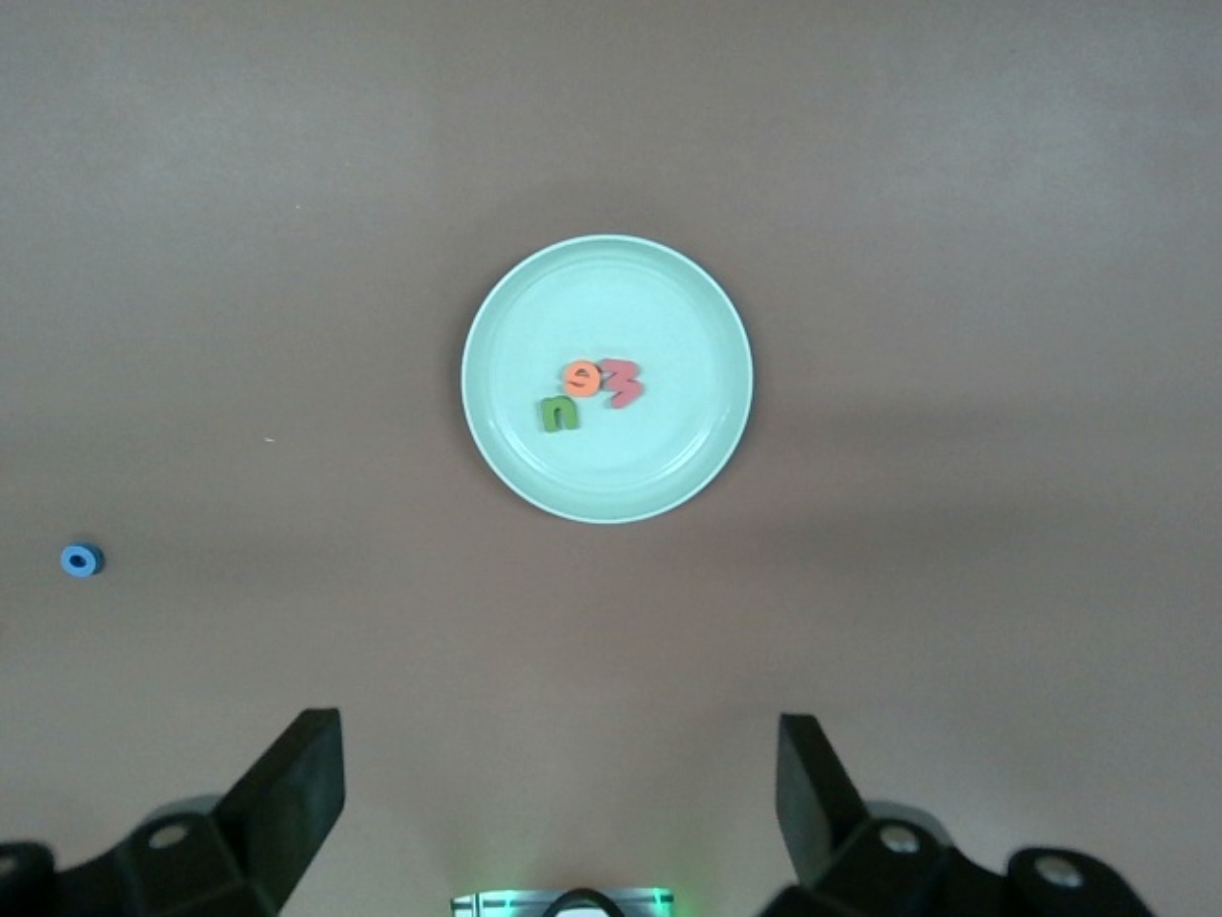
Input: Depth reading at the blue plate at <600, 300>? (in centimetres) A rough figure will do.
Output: 51 centimeters
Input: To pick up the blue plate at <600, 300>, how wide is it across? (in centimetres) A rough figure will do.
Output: 20 centimeters
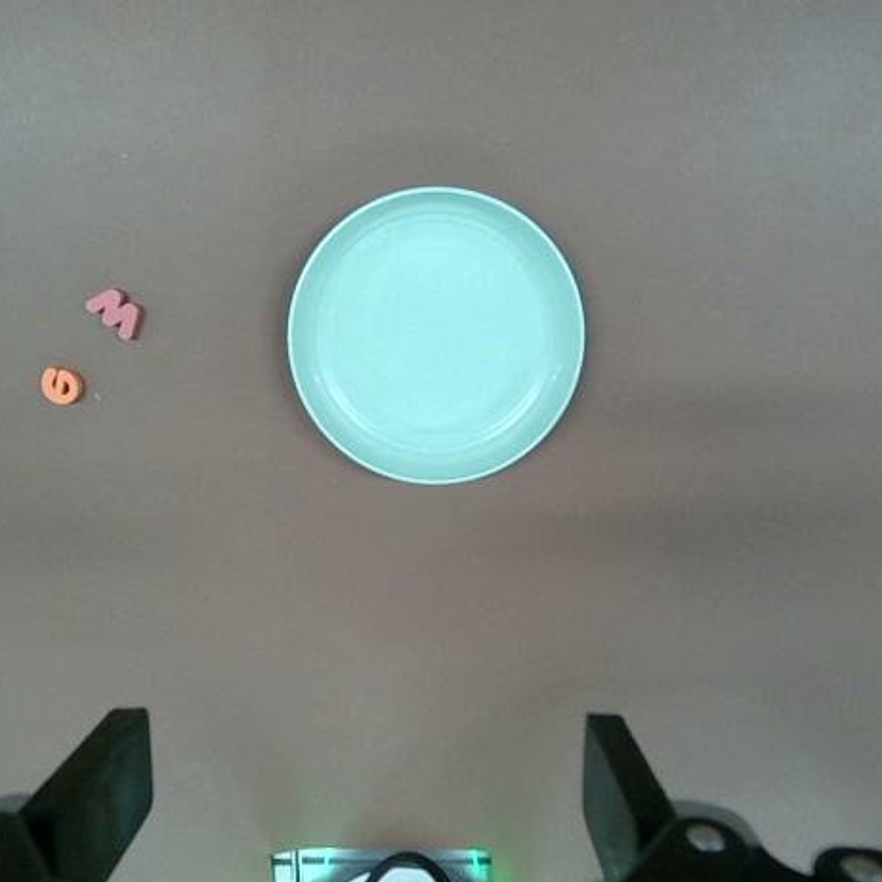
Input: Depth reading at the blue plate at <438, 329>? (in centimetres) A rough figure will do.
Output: 51 centimeters
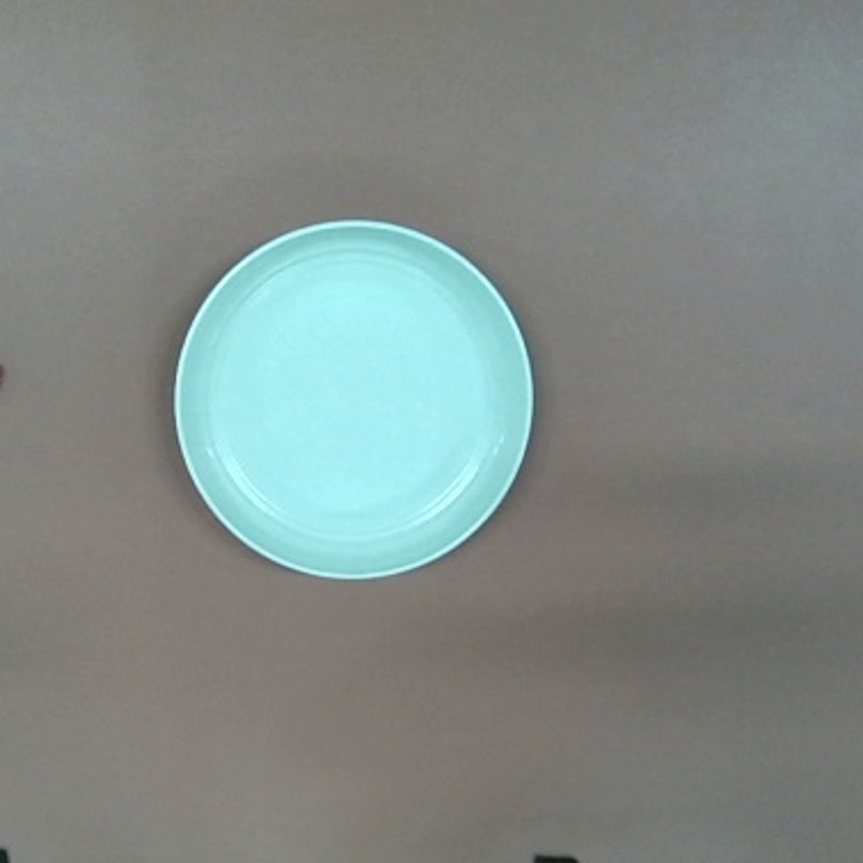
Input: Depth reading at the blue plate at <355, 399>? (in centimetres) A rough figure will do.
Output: 51 centimeters
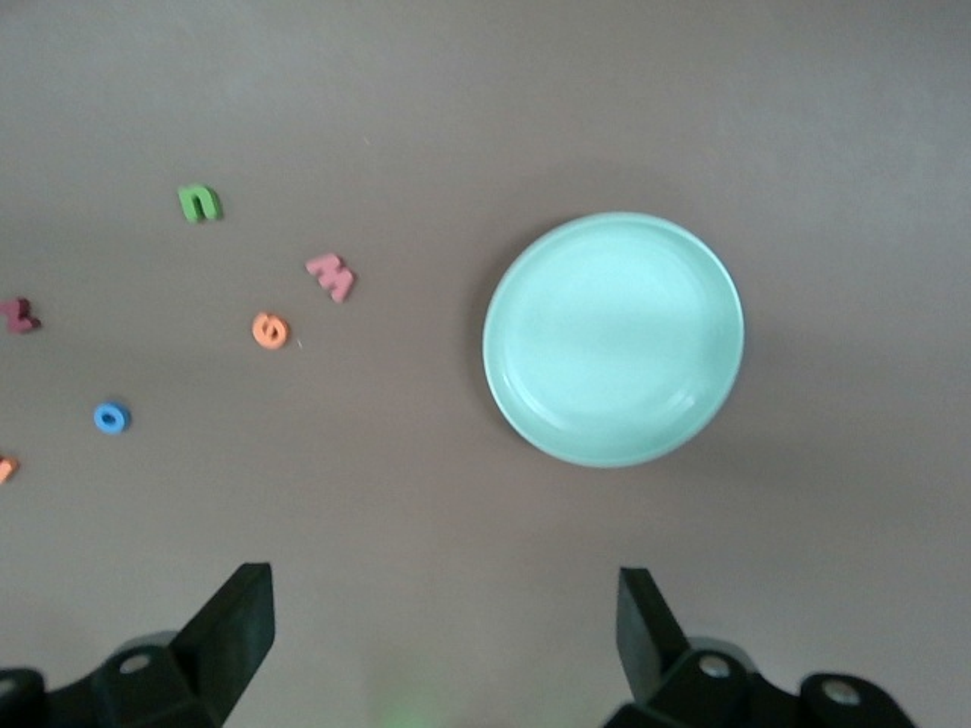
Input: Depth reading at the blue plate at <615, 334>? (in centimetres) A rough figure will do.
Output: 46 centimeters
